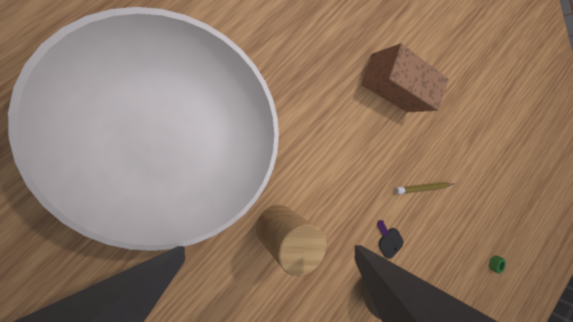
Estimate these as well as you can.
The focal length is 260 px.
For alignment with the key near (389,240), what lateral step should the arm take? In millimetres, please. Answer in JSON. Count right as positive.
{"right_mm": 113}
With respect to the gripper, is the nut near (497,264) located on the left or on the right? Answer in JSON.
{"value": "right"}
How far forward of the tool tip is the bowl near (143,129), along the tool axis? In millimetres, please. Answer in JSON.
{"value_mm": 27}
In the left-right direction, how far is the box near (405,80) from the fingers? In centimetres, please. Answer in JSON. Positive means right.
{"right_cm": 10.2}
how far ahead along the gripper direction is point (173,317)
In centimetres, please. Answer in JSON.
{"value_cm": 4.0}
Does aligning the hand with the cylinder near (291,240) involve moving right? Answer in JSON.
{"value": true}
